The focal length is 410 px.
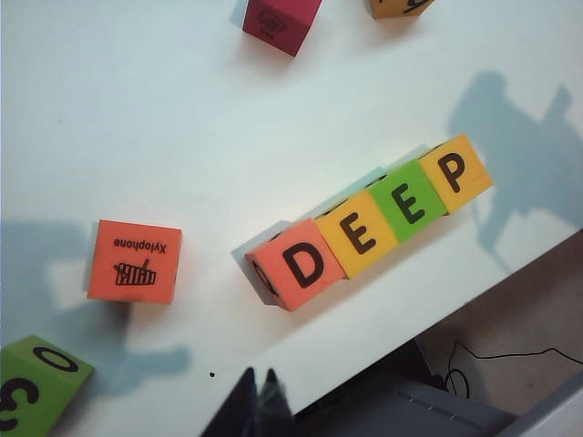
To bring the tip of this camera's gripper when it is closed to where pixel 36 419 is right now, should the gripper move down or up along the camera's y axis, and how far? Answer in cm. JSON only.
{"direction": "down", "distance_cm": 8.2}

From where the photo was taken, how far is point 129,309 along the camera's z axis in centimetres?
31.4

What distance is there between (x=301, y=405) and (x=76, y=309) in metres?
0.19

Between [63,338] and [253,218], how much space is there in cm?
16.4

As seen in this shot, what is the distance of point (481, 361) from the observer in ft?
4.09

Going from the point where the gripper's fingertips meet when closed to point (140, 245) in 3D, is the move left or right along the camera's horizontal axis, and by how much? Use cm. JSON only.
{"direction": "left", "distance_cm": 9.5}

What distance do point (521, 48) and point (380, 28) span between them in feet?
0.52

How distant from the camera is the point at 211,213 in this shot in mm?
335

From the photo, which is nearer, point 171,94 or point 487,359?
point 171,94

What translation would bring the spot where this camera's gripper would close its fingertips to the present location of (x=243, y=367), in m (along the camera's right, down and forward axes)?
(-0.035, 0.080, 0.236)

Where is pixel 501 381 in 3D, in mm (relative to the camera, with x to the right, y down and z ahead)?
(610, 488, 1255)

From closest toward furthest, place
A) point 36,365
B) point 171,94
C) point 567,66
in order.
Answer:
point 36,365, point 171,94, point 567,66

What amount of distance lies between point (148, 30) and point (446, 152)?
0.26m

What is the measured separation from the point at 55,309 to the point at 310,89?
268 millimetres

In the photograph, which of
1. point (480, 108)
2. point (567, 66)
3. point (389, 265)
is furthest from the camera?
point (567, 66)

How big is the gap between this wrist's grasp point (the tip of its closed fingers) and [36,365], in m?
0.23

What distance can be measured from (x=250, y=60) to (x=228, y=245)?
0.16 m

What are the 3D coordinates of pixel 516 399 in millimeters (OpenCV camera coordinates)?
(661, 546, 1262)

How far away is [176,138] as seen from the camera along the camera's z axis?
333mm

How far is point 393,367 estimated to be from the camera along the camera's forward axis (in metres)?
1.02

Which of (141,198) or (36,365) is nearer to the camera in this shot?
(36,365)

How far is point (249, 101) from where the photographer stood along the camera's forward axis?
35.1 cm

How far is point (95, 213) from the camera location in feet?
1.03

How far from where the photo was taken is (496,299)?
1.28 m

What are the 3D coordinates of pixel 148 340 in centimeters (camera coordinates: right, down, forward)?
(-11.5, 9.2, 31.5)

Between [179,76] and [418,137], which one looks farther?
[418,137]

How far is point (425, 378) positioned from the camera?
1036mm
